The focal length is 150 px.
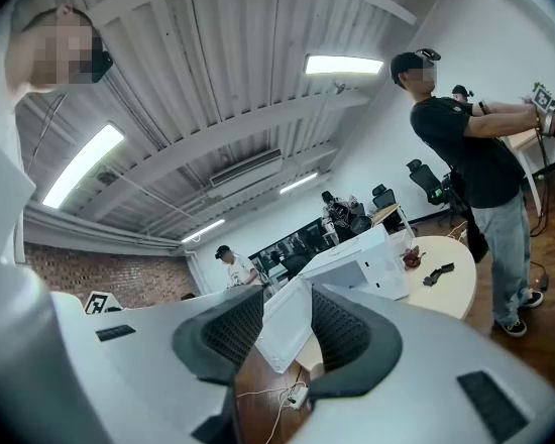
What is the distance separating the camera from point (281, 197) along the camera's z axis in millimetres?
4788

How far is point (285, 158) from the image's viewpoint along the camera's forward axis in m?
3.634

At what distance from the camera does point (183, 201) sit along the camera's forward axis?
2.891 meters

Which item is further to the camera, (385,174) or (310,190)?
(310,190)

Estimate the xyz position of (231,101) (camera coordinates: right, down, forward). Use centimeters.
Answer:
(-61.5, -154.7, 159.7)

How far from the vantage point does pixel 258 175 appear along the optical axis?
10.183 feet

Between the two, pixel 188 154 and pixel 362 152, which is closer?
pixel 188 154

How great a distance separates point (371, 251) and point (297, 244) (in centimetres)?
419.0

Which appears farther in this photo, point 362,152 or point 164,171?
point 362,152

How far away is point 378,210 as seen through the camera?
272.8cm

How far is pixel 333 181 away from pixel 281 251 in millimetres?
2934

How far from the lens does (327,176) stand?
4.641 m

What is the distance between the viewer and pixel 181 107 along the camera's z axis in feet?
4.413

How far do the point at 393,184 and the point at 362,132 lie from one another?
1358mm

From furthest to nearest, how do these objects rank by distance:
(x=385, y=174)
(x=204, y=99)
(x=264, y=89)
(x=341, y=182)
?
(x=341, y=182), (x=385, y=174), (x=264, y=89), (x=204, y=99)

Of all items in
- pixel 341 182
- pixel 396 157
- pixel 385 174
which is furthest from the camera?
pixel 341 182

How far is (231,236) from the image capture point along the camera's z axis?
15.039 feet

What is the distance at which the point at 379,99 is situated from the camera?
1.992 meters

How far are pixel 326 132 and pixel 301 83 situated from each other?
1871mm

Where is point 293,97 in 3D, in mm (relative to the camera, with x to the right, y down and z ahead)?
(227, -1944, 1934)

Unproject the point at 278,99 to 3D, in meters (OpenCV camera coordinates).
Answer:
(-0.011, -1.829, 1.874)

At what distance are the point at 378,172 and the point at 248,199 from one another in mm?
3620

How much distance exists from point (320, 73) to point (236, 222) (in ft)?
13.436
